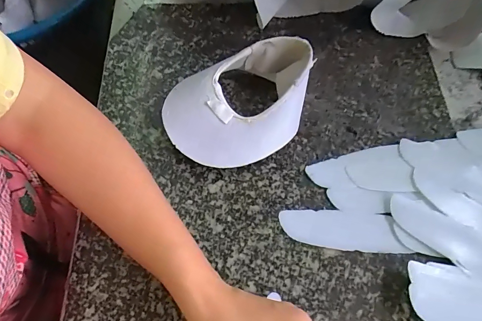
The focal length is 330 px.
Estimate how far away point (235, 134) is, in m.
0.302
